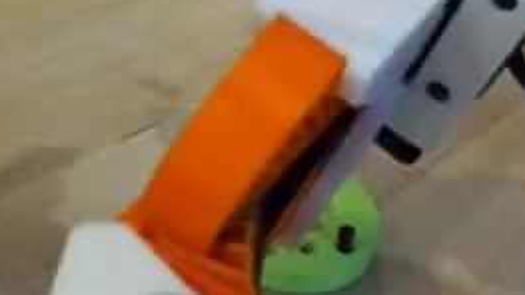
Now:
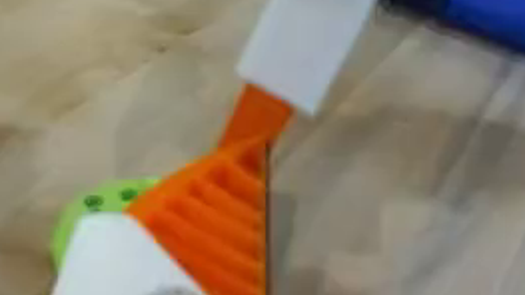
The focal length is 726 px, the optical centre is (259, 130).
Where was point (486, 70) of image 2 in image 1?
out of view
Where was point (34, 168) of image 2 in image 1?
hidden
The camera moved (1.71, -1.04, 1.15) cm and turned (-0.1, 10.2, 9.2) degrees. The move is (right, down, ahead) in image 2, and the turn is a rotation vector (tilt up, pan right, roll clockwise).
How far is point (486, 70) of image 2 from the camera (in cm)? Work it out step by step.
Same point in image 1: out of view, so can't triangulate
Depth ≈ 58.1 cm
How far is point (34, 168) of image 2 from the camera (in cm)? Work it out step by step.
Same point in image 1: hidden, so can't triangulate
Depth ≈ 43.1 cm
